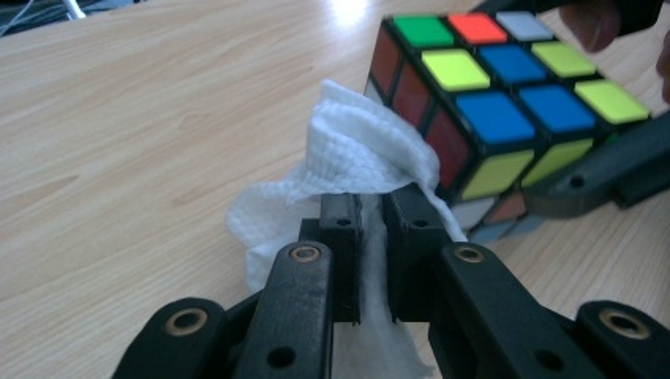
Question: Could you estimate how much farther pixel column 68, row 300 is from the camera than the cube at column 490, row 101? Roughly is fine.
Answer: 3 inches

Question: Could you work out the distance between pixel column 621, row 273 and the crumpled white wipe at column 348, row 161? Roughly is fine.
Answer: 7 inches

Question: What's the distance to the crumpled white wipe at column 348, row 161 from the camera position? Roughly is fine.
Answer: 4 inches

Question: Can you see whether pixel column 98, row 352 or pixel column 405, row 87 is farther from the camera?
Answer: Pixel column 98, row 352

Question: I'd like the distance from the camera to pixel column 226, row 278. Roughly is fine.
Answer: 6 inches

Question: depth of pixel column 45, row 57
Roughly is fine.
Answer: 11 inches

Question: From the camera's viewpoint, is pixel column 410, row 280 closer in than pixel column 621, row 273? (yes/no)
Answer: Yes

